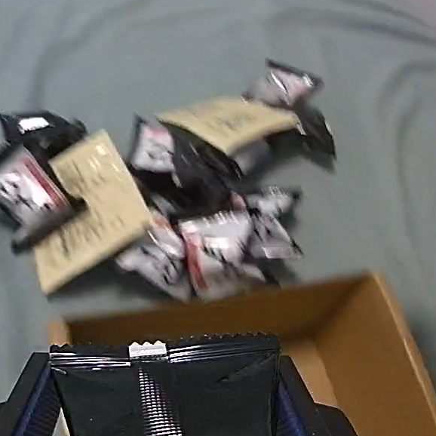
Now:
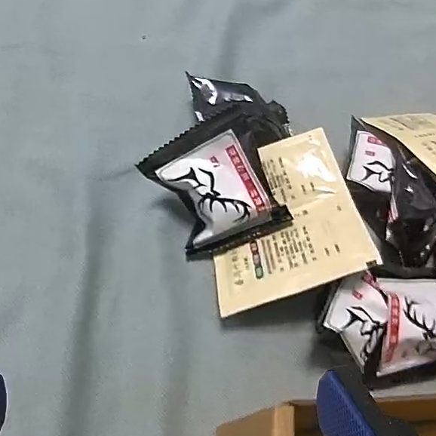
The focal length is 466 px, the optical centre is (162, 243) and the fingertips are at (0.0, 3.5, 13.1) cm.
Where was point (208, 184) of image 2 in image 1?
[15, 192]
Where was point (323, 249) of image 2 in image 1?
[110, 224]
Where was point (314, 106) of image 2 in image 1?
[111, 116]
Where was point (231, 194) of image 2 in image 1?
[33, 196]
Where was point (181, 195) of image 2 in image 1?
[0, 206]
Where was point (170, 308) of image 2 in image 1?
[5, 296]
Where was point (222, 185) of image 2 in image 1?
[25, 191]
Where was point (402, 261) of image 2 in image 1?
[192, 219]
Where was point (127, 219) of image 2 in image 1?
out of view
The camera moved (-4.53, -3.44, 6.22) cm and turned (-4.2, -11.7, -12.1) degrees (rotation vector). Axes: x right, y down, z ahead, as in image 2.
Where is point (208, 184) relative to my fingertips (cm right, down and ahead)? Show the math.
Match in image 1: (15, 192)
Lens distortion: too large to triangulate
Depth by eye ≈ 22.2 cm
Right of the camera = (x - centre x) * depth / focal length = (208 - 162) * 22.2 / 466 = 2.2 cm
Down from the camera = (y - centre y) * depth / focal length = (184 - 243) * 22.2 / 466 = -2.8 cm
Offset = (right, down, depth) - fingertips = (2.2, -2.8, 22.2) - (0.0, 3.5, 13.1) = (2.2, -6.3, 9.1) cm
Between the fingers? no
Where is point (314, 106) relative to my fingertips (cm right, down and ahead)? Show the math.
Match in image 1: (111, 116)
Lens distortion: too large to triangulate
Depth by eye ≈ 30.1 cm
Right of the camera ≈ 10.5 cm
Down from the camera ≈ -9.5 cm
Offset = (right, down, depth) - fingertips = (10.5, -9.5, 30.1) - (0.0, 3.5, 13.1) = (10.5, -13.0, 17.0) cm
Between the fingers? no
